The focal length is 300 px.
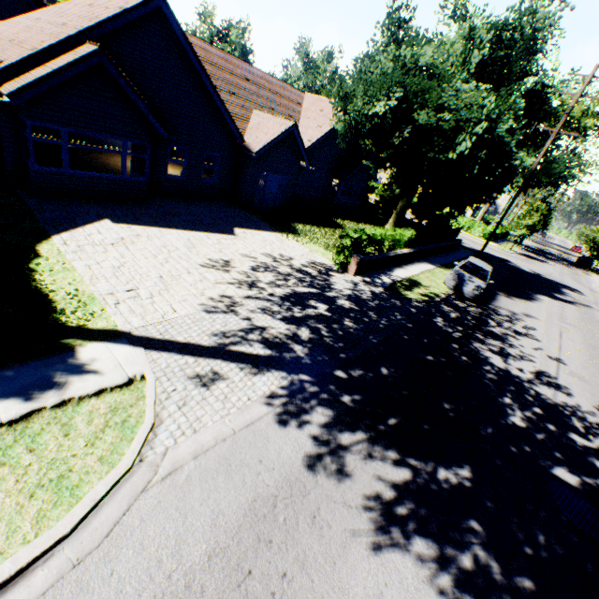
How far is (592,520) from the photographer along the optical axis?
6055 millimetres

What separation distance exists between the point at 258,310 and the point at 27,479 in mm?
5997

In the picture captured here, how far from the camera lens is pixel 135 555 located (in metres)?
3.60

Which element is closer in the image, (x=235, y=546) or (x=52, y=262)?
(x=235, y=546)

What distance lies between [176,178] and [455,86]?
588 inches

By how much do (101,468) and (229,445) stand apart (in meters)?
1.84

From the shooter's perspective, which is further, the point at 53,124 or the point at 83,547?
the point at 53,124

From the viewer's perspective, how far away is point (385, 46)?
1723 cm

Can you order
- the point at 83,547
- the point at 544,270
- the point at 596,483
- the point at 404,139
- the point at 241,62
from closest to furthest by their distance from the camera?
the point at 83,547 → the point at 596,483 → the point at 404,139 → the point at 241,62 → the point at 544,270

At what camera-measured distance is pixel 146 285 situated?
8438 millimetres

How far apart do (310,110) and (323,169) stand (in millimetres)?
4528

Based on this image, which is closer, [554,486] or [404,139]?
[554,486]

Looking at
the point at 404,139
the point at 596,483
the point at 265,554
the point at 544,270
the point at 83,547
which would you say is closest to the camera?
the point at 83,547

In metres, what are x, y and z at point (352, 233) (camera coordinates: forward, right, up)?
(13.70, 2.42, 3.02)

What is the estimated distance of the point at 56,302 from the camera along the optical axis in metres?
6.79

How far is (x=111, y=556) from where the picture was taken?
353 cm

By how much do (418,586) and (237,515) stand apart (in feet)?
8.92

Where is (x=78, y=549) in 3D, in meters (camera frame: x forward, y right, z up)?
(3.50, -2.59, -2.92)

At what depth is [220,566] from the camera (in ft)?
12.3

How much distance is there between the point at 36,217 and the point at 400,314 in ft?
43.3

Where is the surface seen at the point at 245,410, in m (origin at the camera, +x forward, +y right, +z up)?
(5.83, -1.05, -2.16)

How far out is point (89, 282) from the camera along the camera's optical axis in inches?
308

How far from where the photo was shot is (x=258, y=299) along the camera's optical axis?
964cm
